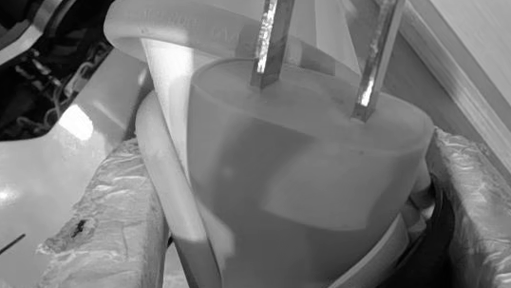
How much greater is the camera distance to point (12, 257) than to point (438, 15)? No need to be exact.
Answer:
17 cm.
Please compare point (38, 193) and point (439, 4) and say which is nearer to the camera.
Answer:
Point (439, 4).
